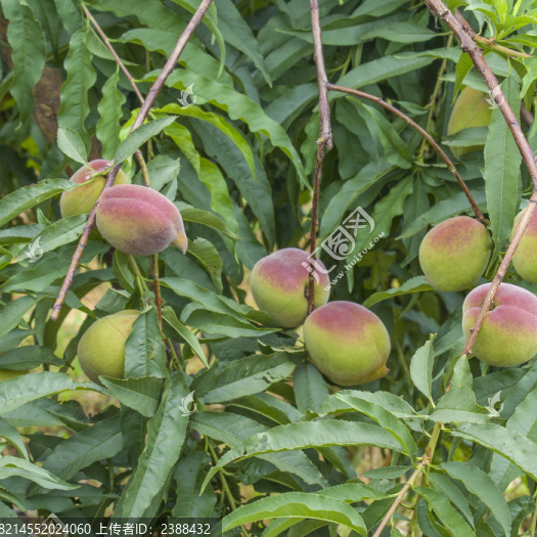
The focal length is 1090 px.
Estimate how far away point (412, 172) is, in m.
0.994
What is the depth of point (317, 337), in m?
0.833
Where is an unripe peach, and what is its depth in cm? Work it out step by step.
Position in the image: (139, 220)
Opposite edges: (99, 205), (188, 240)
Span in the image = sqrt((188 - 99)**2 + (240 - 205)**2) = 96 px
True span ~ 6.6 cm
Distance from the camera = focal length * true span / span in the image = 1090 * 6.6 / 96 = 74.9 cm
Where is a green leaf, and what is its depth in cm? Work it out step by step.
Position in the image: (310, 438)
Opposite edges: (222, 456), (394, 438)
Span in the image = sqrt((394 - 222)**2 + (456 - 438)**2) = 173 px
True span ~ 10.4 cm
Distance from the camera = focal length * true span / span in the image = 1090 * 10.4 / 173 = 65.5 cm
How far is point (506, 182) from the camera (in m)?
0.747
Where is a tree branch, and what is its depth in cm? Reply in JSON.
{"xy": [323, 113], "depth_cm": 79.8}
